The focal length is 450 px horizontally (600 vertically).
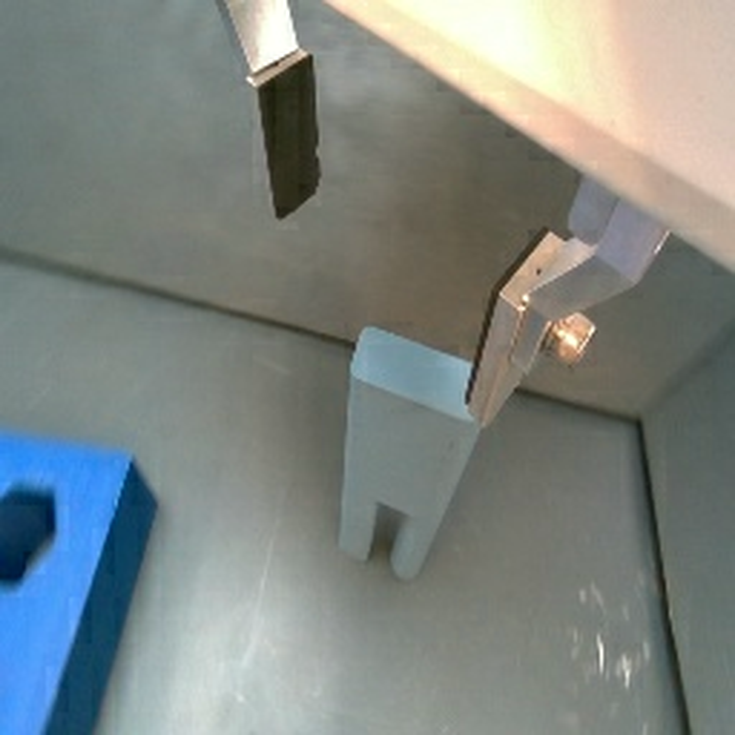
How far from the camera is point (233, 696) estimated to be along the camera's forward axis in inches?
9.73

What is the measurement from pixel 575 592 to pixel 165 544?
10.30 inches

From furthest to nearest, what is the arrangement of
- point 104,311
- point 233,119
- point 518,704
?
1. point 104,311
2. point 233,119
3. point 518,704

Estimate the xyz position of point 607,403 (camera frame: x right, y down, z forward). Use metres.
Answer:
(0.187, 0.020, 0.335)

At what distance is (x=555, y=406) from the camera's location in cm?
34.4

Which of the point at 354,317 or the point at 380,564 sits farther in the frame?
the point at 354,317

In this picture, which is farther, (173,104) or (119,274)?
(119,274)

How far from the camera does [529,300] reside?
3.90 inches

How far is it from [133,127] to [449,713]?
37.4cm

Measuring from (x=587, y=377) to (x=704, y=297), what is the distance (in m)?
0.088

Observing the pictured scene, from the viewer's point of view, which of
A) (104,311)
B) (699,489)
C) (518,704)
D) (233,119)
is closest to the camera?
(518,704)

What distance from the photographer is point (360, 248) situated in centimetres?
33.7

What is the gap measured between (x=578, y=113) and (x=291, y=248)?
0.292m

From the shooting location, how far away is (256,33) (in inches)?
4.33

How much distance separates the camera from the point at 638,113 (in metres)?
0.062

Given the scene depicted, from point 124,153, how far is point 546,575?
1.257ft

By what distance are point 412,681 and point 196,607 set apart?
131 millimetres

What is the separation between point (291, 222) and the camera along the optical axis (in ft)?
1.116

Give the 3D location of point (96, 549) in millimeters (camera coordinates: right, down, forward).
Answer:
(-135, 71, 229)

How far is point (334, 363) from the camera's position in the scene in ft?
1.147

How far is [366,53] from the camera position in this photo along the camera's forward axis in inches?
12.35

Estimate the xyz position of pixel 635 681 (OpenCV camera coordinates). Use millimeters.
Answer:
(164, 140, 262)

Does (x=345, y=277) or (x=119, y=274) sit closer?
(x=345, y=277)
